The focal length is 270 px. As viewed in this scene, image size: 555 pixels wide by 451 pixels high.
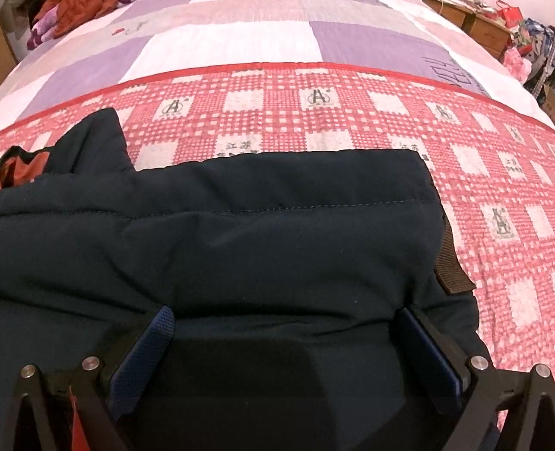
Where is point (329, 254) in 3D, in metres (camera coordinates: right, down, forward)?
(0.023, 0.013, 0.116)

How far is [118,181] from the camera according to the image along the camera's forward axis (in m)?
0.141

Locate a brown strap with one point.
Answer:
(451, 265)

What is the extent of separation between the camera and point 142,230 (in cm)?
12.3

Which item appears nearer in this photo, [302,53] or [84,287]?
[84,287]

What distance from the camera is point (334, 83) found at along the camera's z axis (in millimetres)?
275

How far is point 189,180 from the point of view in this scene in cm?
14.5

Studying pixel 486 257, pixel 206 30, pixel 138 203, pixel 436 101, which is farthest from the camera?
pixel 206 30

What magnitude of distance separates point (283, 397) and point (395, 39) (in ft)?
1.881

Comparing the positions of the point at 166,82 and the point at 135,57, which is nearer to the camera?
the point at 166,82

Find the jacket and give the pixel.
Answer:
(232, 231)

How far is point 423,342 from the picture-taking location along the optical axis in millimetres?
84

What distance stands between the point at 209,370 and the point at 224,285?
40 millimetres

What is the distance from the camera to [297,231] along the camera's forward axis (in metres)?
0.119

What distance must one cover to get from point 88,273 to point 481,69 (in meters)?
0.732

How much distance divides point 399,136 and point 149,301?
0.250 m

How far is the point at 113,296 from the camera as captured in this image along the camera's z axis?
0.117 metres

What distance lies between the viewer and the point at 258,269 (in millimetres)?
116

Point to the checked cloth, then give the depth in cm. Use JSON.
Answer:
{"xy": [512, 205], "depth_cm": 19.3}

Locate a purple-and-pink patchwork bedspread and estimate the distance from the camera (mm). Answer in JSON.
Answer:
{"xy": [252, 24], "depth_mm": 392}

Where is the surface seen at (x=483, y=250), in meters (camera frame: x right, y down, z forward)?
(0.171, 0.020, 0.170)
